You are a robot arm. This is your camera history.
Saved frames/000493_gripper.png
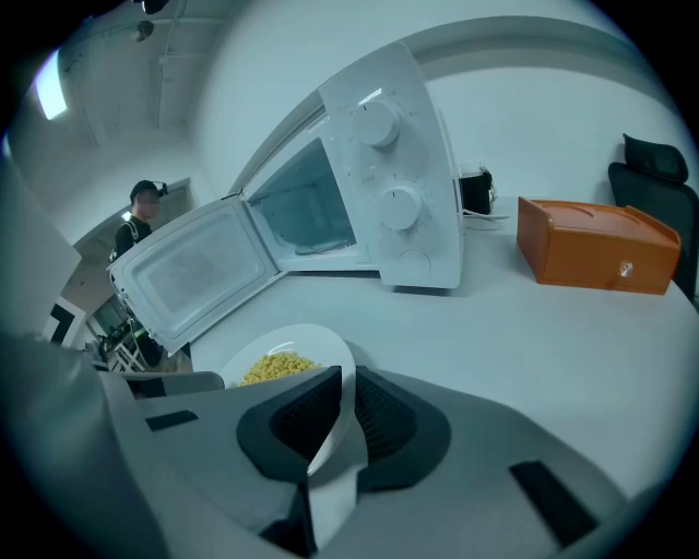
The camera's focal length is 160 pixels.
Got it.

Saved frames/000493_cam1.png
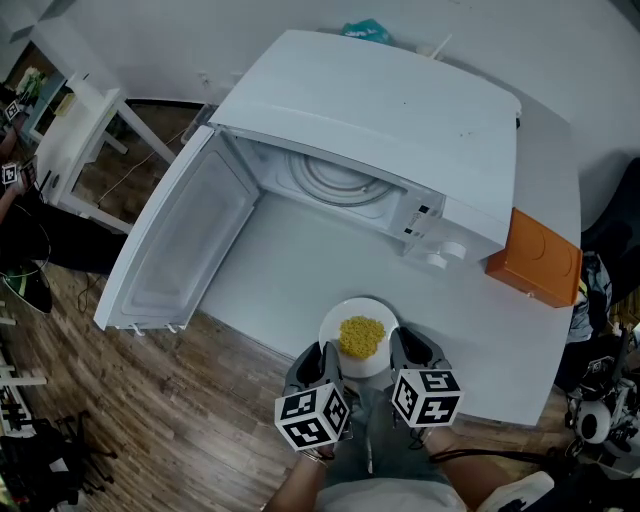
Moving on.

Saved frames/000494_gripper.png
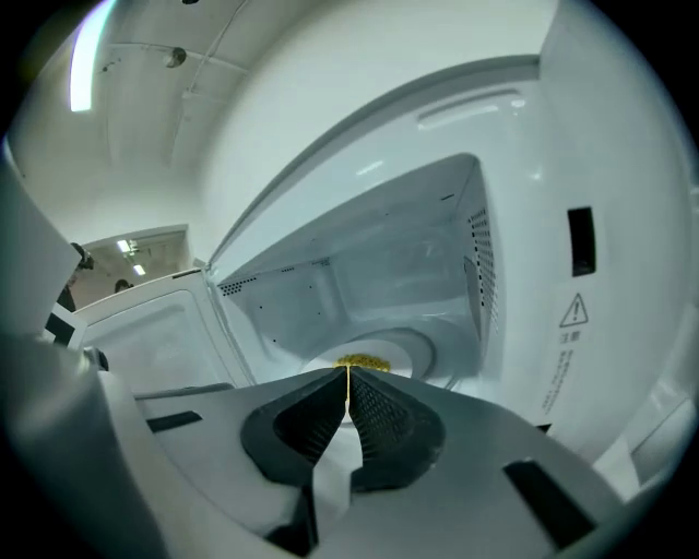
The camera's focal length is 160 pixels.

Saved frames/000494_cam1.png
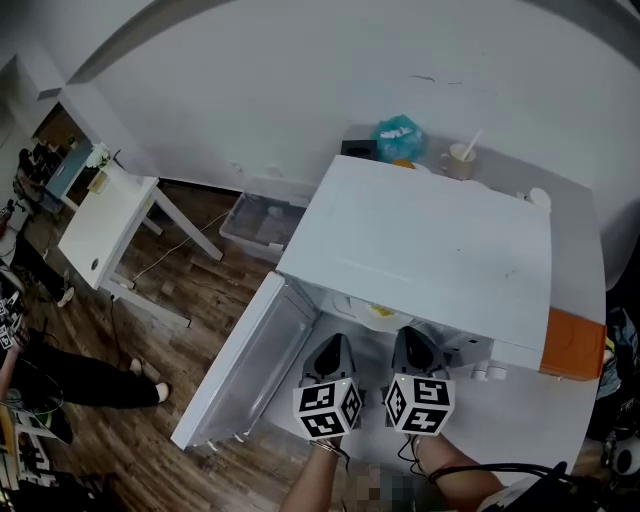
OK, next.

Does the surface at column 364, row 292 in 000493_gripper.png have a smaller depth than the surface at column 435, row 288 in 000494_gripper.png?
Yes
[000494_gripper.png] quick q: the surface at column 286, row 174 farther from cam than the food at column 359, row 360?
No
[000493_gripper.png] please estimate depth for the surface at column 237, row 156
43.6 inches
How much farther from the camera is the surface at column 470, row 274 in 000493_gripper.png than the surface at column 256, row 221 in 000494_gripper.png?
3.8 inches
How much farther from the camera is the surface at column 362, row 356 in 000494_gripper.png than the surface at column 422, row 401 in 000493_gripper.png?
6.4 inches
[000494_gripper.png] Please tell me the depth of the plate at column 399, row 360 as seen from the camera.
7.7 inches
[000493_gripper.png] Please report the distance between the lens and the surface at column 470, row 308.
6.2 inches
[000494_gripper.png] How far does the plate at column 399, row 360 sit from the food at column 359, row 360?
2.1 inches
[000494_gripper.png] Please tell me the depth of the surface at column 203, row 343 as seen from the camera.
7.0 inches
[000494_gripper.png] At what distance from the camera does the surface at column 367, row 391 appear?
3.3 inches
